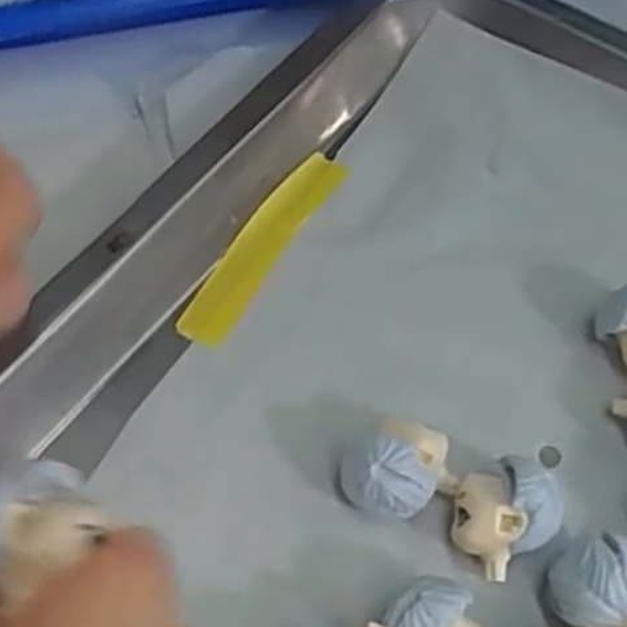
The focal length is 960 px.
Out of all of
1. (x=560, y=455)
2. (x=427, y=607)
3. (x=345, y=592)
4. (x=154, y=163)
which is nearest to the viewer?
(x=427, y=607)

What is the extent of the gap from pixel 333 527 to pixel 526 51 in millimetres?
179

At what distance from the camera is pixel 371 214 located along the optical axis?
297 millimetres

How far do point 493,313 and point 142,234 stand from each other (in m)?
0.106

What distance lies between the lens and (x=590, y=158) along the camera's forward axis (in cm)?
31.6

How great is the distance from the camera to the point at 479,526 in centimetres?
23.1

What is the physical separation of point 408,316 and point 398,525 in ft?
0.214

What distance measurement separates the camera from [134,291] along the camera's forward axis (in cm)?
26.7

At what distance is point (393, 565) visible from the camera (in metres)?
0.242

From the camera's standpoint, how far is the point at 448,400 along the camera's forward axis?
27.0 centimetres

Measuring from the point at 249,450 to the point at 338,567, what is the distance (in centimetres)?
3.8

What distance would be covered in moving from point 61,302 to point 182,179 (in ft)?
0.188

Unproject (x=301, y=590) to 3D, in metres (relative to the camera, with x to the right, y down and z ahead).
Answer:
(-0.003, 0.068, 0.237)

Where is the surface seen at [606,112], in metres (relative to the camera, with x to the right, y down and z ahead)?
(0.098, -0.067, 0.323)

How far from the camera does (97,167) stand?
13.05 inches

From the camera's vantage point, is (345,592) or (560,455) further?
(560,455)

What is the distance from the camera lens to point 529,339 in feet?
0.923

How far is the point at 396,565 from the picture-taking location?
242 millimetres

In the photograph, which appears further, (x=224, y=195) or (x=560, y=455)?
(x=224, y=195)

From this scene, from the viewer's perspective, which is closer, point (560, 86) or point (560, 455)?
point (560, 455)

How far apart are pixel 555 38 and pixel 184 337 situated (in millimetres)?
165

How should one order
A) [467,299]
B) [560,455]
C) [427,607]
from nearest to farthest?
[427,607], [560,455], [467,299]

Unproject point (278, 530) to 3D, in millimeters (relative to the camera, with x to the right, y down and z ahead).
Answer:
(-9, 55, 243)
